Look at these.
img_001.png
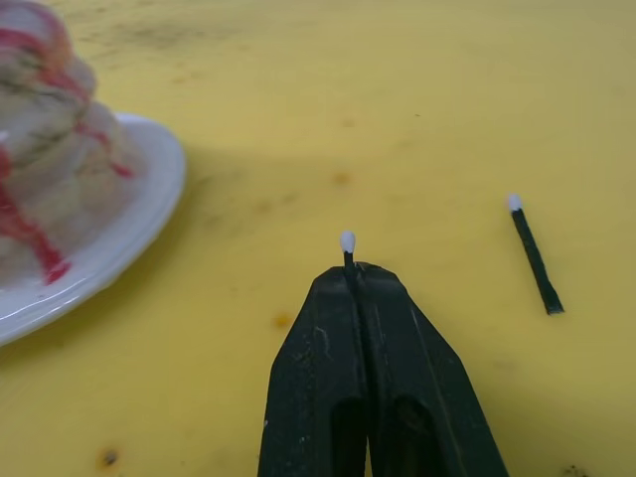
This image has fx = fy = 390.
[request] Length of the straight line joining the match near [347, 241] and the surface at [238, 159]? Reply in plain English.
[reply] The direct distance between the match near [347, 241] and the surface at [238, 159] works out to 70 millimeters.
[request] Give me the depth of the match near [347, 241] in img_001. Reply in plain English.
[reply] The match near [347, 241] in img_001 is at a depth of 124 millimeters.
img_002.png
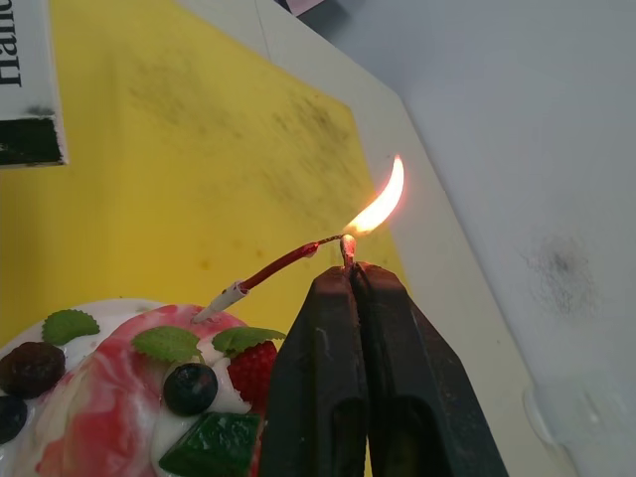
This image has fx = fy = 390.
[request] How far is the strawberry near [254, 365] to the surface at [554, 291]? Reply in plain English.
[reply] The segment joining the strawberry near [254, 365] and the surface at [554, 291] has a length of 555 millimeters.
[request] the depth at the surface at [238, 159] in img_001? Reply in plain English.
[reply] From where the picture was taken, the surface at [238, 159] in img_001 is about 166 millimeters away.
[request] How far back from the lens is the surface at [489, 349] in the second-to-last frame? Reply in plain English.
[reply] In camera coordinates, the surface at [489, 349] in the second-to-last frame has a depth of 101 millimeters.
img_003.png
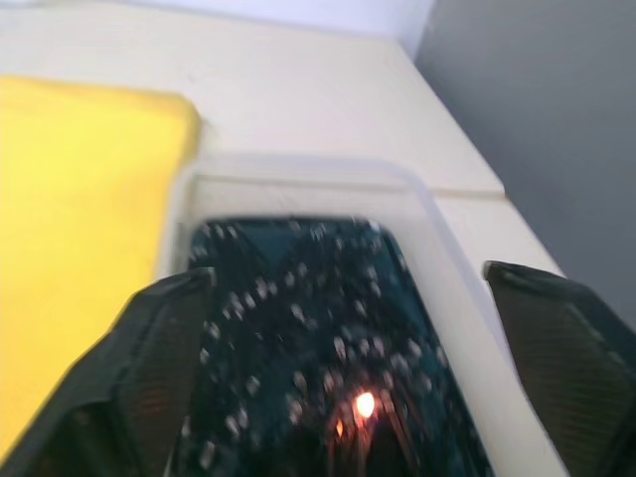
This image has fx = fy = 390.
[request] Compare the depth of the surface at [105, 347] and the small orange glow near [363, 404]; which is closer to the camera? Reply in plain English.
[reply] Between the small orange glow near [363, 404] and the surface at [105, 347], the nearer to the camera turns out to be the surface at [105, 347].
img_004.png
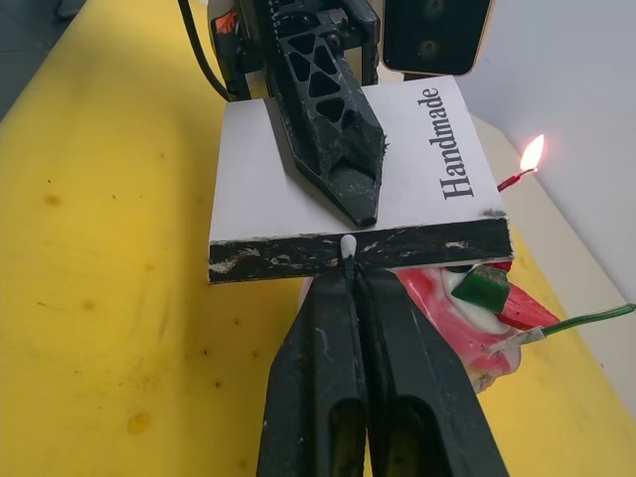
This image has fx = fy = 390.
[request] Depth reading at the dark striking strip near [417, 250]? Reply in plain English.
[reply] From where the picture was taken, the dark striking strip near [417, 250] is about 106 millimeters away.
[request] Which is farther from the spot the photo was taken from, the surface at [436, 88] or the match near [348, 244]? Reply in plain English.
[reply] Between the match near [348, 244] and the surface at [436, 88], the one that lies farther from the camera is the surface at [436, 88].
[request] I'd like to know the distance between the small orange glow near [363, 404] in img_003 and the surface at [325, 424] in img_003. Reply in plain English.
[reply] The segment joining the small orange glow near [363, 404] in img_003 and the surface at [325, 424] in img_003 has a length of 21 millimeters.
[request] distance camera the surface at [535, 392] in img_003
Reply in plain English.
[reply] The distance from the camera to the surface at [535, 392] in img_003 is 79 millimeters.
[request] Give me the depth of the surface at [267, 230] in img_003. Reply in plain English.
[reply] The photo places the surface at [267, 230] in img_003 at a depth of 236 millimeters.
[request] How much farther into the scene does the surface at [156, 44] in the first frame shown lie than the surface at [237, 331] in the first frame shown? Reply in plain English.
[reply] The offset in depth of the surface at [156, 44] in the first frame shown relative to the surface at [237, 331] in the first frame shown is 154 millimeters.
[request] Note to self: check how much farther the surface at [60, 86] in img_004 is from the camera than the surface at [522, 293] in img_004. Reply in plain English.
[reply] The front-to-back separation from the surface at [522, 293] in img_004 back to the surface at [60, 86] in img_004 is 33 millimeters.
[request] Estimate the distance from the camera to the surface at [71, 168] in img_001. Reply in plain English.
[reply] The surface at [71, 168] in img_001 is at a depth of 107 millimeters.
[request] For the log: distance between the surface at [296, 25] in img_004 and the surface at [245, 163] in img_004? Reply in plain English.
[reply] Measured in 3D, the distance from the surface at [296, 25] in img_004 to the surface at [245, 163] in img_004 is 57 millimeters.
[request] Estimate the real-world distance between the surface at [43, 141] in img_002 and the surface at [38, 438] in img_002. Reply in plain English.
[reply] The surface at [38, 438] in img_002 lies at a distance from the surface at [43, 141] in img_002 of about 94 millimeters.
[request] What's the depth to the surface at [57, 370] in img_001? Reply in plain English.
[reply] The distance from the camera to the surface at [57, 370] in img_001 comes out to 108 millimeters.
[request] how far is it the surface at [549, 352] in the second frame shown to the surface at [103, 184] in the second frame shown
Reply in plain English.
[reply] Taking depth into account, the surface at [549, 352] in the second frame shown and the surface at [103, 184] in the second frame shown are 579 millimeters apart.
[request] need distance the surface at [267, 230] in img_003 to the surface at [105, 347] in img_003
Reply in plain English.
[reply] The direct distance between the surface at [267, 230] in img_003 and the surface at [105, 347] in img_003 works out to 173 millimeters.
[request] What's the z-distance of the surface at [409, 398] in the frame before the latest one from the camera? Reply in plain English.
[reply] The camera is separated from the surface at [409, 398] in the frame before the latest one by 181 millimeters.
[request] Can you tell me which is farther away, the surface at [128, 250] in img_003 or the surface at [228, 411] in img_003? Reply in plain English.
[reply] Depth comparison of the surface at [128, 250] in img_003 and the surface at [228, 411] in img_003: the farther is the surface at [128, 250] in img_003.
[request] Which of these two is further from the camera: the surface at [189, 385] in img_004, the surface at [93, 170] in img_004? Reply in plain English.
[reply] Between the surface at [189, 385] in img_004 and the surface at [93, 170] in img_004, the object deeper in the scene is the surface at [93, 170] in img_004.
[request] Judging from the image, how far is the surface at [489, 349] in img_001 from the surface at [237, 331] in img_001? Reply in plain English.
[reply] Straight-line distance, the surface at [489, 349] in img_001 to the surface at [237, 331] in img_001: 69 millimeters.
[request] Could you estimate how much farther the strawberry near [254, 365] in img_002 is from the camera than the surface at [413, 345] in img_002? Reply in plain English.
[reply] The camera's distance to the strawberry near [254, 365] in img_002 is greater than its distance to the surface at [413, 345] in img_002 by 56 millimeters.
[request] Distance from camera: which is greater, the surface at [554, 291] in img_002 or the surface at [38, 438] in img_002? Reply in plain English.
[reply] Looking at the surface at [554, 291] in img_002 and the surface at [38, 438] in img_002, the one further back is the surface at [554, 291] in img_002.
